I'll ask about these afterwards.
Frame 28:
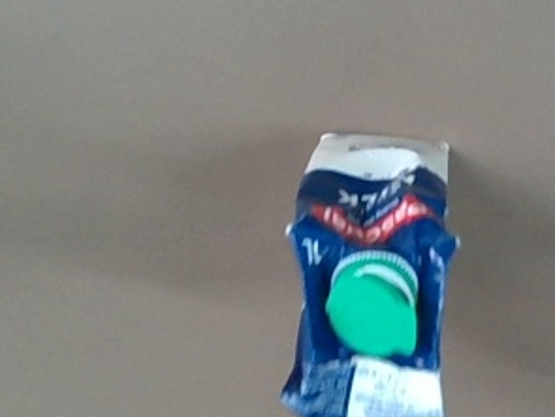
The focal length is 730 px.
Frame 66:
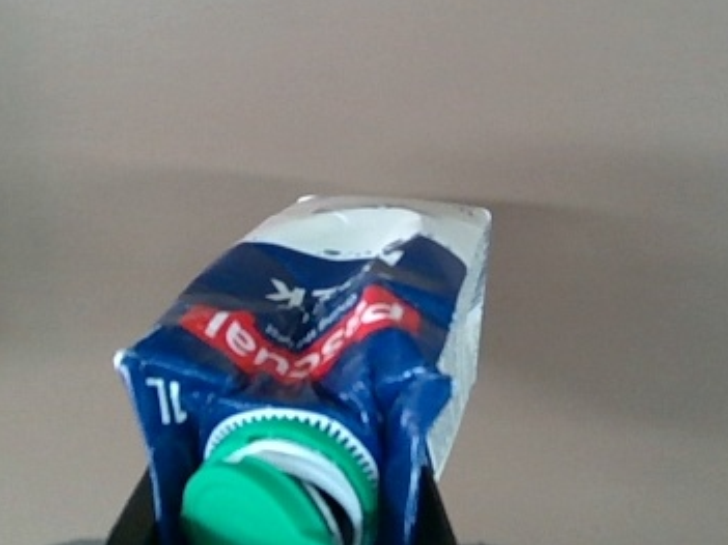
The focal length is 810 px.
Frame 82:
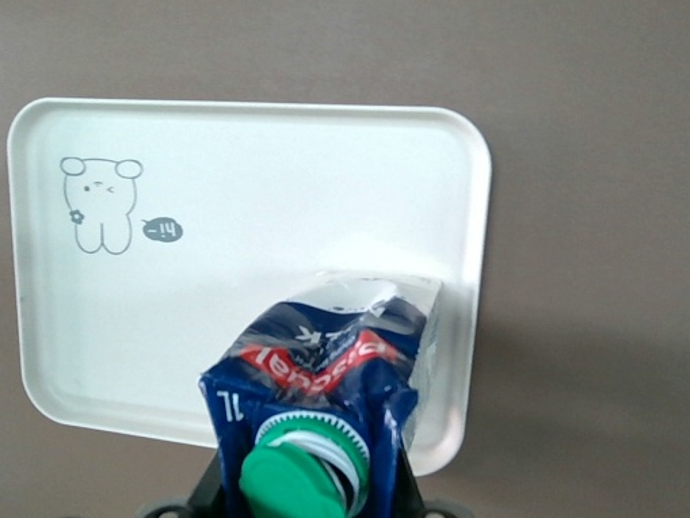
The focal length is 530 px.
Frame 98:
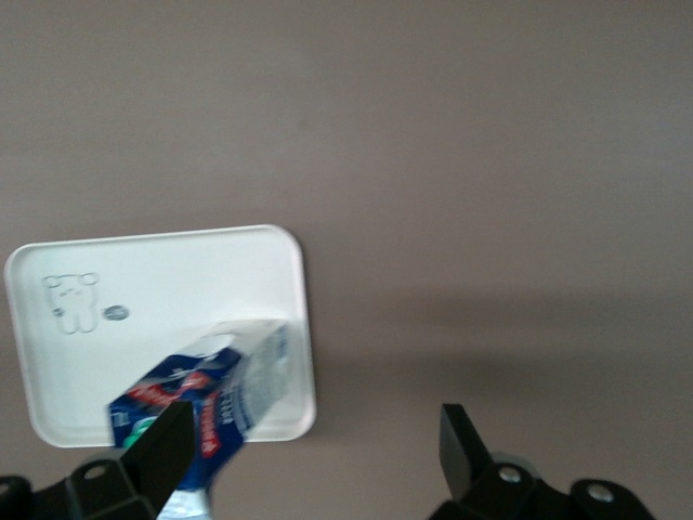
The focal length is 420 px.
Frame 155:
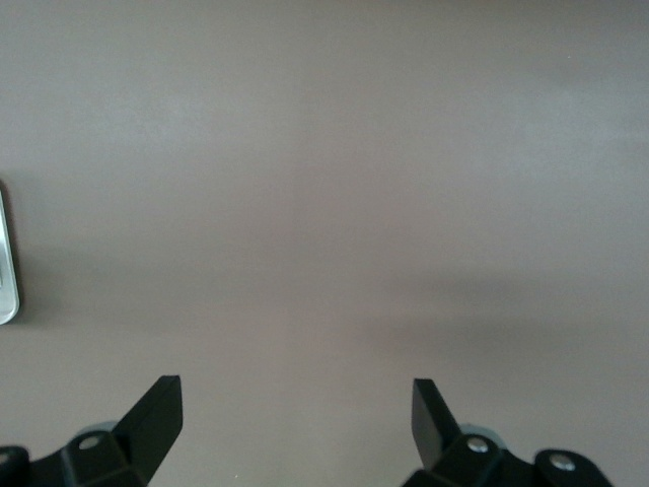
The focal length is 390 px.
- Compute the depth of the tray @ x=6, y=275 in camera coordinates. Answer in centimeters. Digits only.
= 54.5
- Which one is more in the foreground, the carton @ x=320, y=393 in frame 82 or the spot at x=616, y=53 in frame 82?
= carton @ x=320, y=393 in frame 82
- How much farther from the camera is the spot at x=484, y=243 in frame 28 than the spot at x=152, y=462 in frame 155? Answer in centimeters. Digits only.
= 30.3
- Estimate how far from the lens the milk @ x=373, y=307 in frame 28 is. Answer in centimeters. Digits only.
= 24.1
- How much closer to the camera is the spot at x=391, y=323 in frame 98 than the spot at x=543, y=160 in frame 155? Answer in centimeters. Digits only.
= 12.7
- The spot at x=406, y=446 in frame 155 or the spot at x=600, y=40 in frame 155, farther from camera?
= spot at x=406, y=446 in frame 155
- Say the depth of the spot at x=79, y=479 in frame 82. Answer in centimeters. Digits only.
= 37.9
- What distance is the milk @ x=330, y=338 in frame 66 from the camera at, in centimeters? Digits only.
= 13.7
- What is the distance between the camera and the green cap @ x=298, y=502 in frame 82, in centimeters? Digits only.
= 11.2
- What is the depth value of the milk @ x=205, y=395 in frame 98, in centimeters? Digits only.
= 24.4
